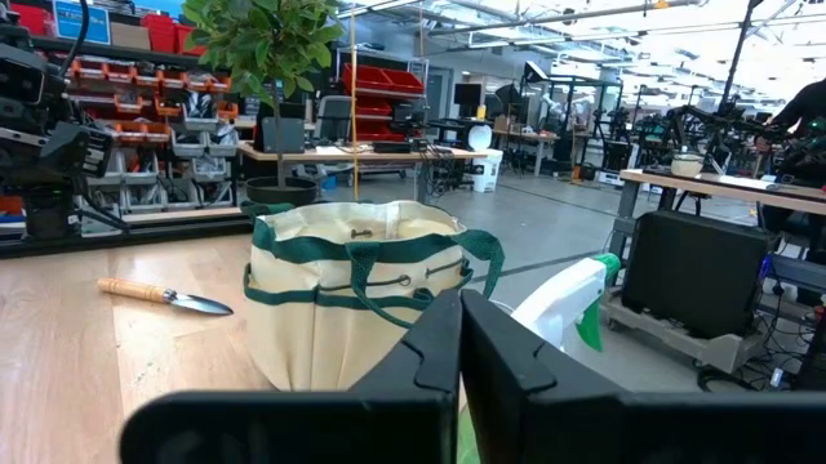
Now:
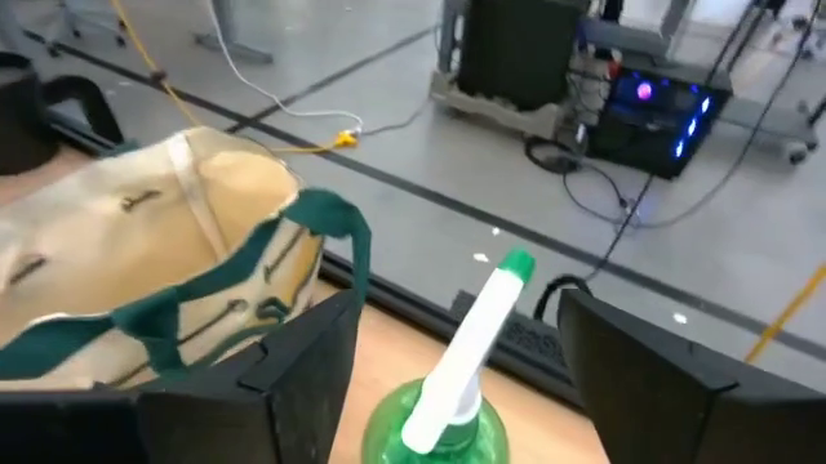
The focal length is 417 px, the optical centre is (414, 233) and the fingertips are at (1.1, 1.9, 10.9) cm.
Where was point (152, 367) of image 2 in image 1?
[352, 288]
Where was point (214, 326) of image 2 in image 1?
[388, 286]
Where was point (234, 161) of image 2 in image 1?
[421, 226]
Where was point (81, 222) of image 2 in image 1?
[331, 230]
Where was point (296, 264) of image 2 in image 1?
[446, 281]
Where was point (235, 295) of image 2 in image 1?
[406, 272]
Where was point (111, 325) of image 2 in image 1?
[340, 254]
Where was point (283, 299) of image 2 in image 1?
[432, 292]
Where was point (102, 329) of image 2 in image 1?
[336, 252]
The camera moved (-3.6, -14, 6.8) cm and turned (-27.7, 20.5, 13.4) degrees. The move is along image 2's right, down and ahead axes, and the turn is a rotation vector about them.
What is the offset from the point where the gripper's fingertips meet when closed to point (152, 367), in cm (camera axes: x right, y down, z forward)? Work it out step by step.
Same point in image 1: (352, 288)
Lens distortion: small
Without the rotation = (352, 288) rotated by (27.7, -20.5, -13.4) degrees = (165, 109)
Shift in y = 109 - 367 = -258 px
Pixels from centre = 109 - 233 = -124 px
Depth = (focal length * move down - pixels from centre * move ahead) / shift = (417 * (-14) - (-124) * 6.8) / (-258) = (-5838 - (-843.2)) / (-258) = -4994.8 / (-258) = 19.4 cm
Right of the camera = (x - centre x) * depth / focal length = (152 - 414) * 19.4 / 417 = -12.2 cm
Down from the camera = (y - centre y) * depth / focal length = (367 - 233) * 19.4 / 417 = 6.2 cm
Offset = (right, down, depth) - fingertips = (-12.2, 6.2, 19.4) - (1.1, 1.9, 10.9) = (-13.3, 4.3, 8.5) cm
Between the fingers? no
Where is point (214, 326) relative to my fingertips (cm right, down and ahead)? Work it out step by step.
Same point in image 1: (388, 286)
Lens distortion: small
Without the rotation = (388, 286) rotated by (27.7, -20.5, -13.4) degrees = (209, 98)
Shift in y = 98 - 326 = -228 px
Pixels from centre = 98 - 233 = -135 px
Depth = (focal length * move down - pixels from centre * move ahead) / shift = (417 * (-14) - (-135) * 6.8) / (-228) = (-5838 - (-918)) / (-228) = -4920 / (-228) = 21.6 cm
Right of the camera = (x - centre x) * depth / focal length = (214 - 414) * 21.6 / 417 = -10.4 cm
Down from the camera = (y - centre y) * depth / focal length = (326 - 233) * 21.6 / 417 = 4.8 cm
Offset = (right, down, depth) - fingertips = (-10.4, 4.8, 21.6) - (1.1, 1.9, 10.9) = (-11.5, 2.9, 10.7) cm
Between the fingers? no
